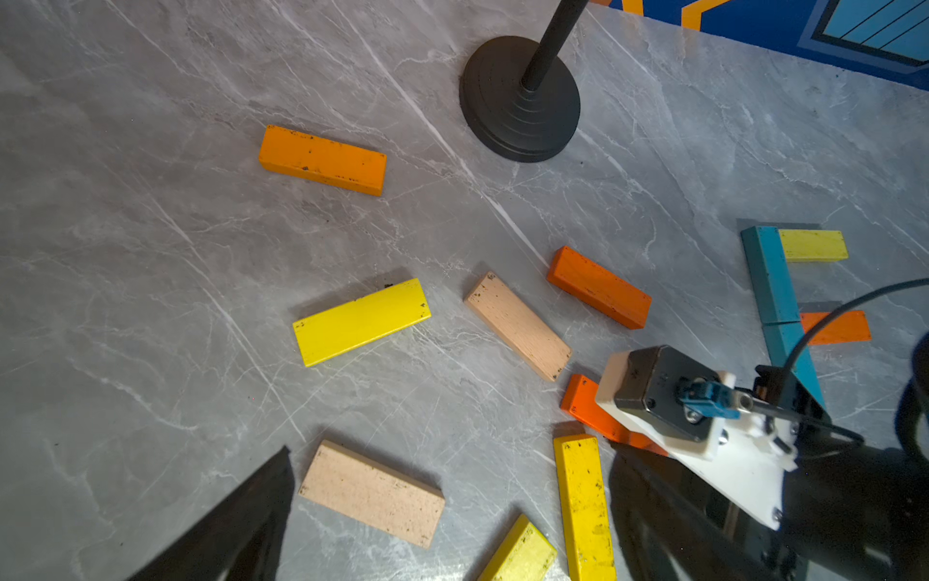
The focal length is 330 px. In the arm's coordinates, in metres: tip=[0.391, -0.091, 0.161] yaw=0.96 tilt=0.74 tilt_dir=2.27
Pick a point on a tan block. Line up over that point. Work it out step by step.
Tan block: pixel (372, 494)
Spot straight below the gripper: (408, 411)
Error right in the image ~ -0.022 m
Error up in the image ~ -0.044 m
Image right, in the arm's axes = (cos(yaw), sin(yaw)) = (cos(0.96), sin(0.96)) = (0.574, 0.819)
Image up, in the arm's axes = (-sin(yaw), cos(yaw)) = (-0.819, 0.574)
Move = error right * image right + error up * image up = -0.022 * (0.574, 0.819) + (-0.044) * (-0.819, 0.574) = (0.023, -0.043) m
Target = tip + move = (0.391, -0.091) + (0.023, -0.043) = (0.414, -0.134) m
Distance to move = sqrt(0.023**2 + (-0.043)**2) = 0.049 m
Already lined up (within 0.02 m)? 0.049 >= 0.02, so no
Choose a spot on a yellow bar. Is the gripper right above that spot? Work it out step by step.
Yellow bar: pixel (811, 245)
Spot straight below the gripper: (408, 411)
Error right in the image ~ 0.407 m
Error up in the image ~ 0.144 m
Image right, in the arm's axes = (cos(yaw), sin(yaw)) = (cos(0.96), sin(0.96)) = (0.574, 0.819)
Image up, in the arm's axes = (-sin(yaw), cos(yaw)) = (-0.819, 0.574)
Move = error right * image right + error up * image up = 0.407 * (0.574, 0.819) + 0.144 * (-0.819, 0.574) = (0.116, 0.416) m
Target = tip + move = (0.391, -0.091) + (0.116, 0.416) = (0.507, 0.325) m
Distance to move = sqrt(0.116**2 + 0.416**2) = 0.432 m
Lined up (within 0.02 m)? 0.432 >= 0.02, so no
